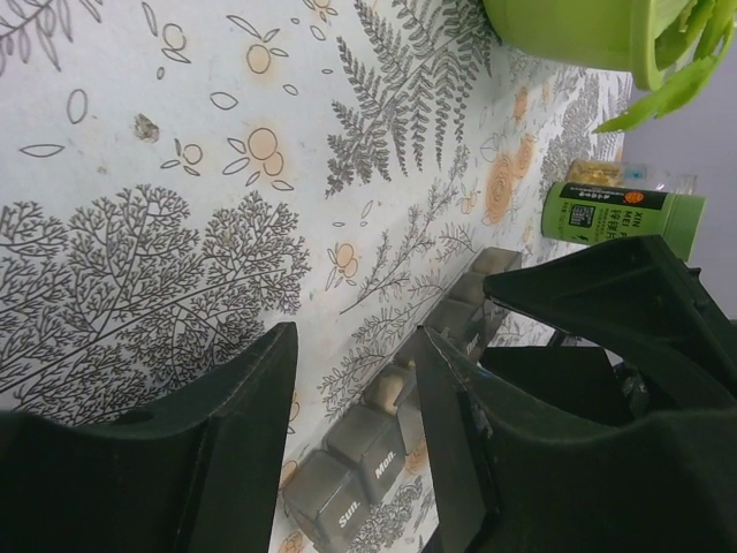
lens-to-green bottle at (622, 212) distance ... 33.7 cm
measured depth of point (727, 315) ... 65.5 cm
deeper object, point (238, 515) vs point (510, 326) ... point (510, 326)
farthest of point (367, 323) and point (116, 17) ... point (367, 323)
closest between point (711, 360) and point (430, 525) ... point (711, 360)
